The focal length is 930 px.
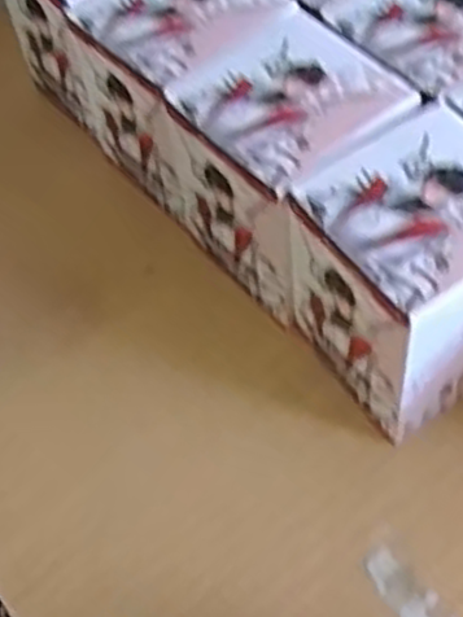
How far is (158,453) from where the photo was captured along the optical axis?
0.443 m

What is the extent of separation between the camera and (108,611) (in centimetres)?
40.8

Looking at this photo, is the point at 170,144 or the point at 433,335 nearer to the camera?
the point at 433,335

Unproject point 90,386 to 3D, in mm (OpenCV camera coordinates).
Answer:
(-68, 38, 461)

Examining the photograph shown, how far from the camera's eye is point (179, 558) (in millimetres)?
415

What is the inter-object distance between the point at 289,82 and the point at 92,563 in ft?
0.754

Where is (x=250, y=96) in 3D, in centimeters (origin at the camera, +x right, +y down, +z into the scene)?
(0.9, -9.5, 41.3)

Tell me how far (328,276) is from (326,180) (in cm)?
4.1

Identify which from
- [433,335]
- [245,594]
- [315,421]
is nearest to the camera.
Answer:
[433,335]

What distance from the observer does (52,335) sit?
478mm

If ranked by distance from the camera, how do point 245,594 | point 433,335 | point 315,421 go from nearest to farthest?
point 433,335 → point 245,594 → point 315,421

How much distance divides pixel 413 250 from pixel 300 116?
0.086m

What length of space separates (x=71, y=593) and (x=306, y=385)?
14.1 cm

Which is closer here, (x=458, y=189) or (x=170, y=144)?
(x=458, y=189)

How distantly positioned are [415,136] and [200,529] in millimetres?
196

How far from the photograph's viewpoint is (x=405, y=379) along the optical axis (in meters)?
0.383

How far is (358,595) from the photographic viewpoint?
1.311ft

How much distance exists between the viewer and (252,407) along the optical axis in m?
0.456

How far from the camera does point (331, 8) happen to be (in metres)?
0.446

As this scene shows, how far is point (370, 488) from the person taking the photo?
1.391ft

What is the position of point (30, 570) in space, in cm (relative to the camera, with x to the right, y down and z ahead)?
(-8.7, 11.4, 42.0)

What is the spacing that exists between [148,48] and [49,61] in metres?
0.121
